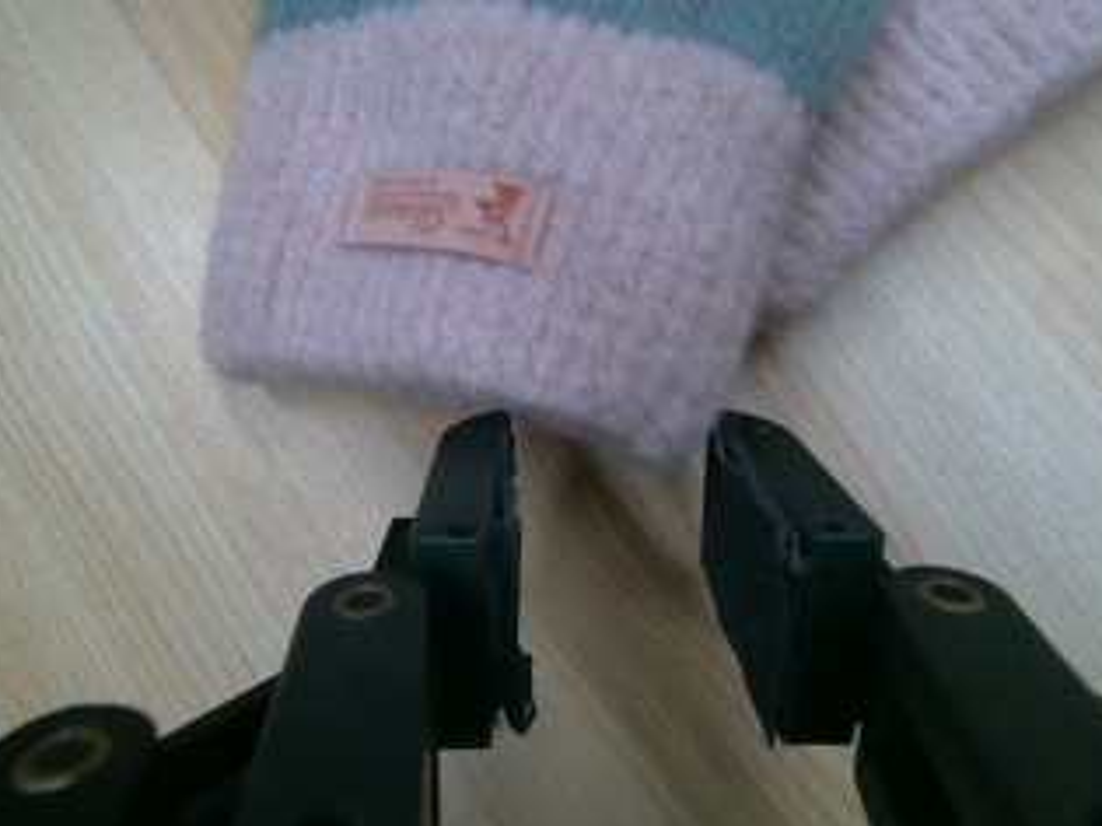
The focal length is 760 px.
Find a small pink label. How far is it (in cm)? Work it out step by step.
Pixel: (460, 197)
Edges: (442, 249), (452, 172)
Size in the image = √((452 - 442)² + (249 - 172)²) = 78 px
Actual size ≈ 1.0 cm
Depth = focal length × actual size / size in the image = 760 × 1.0 / 78 = 9.7 cm
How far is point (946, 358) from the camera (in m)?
0.115
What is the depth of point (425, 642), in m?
0.063
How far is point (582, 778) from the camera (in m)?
0.110
